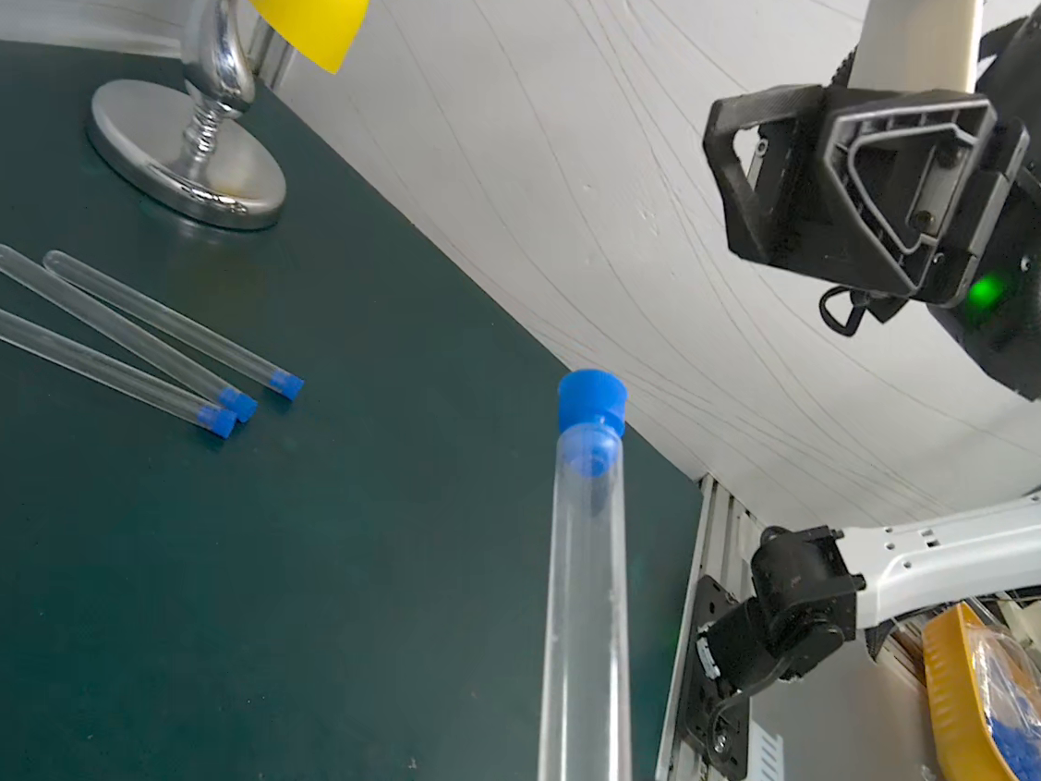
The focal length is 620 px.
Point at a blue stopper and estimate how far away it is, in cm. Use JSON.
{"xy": [590, 392], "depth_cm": 14.9}
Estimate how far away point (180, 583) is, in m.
0.325
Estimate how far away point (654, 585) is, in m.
0.597
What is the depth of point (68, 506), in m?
0.314
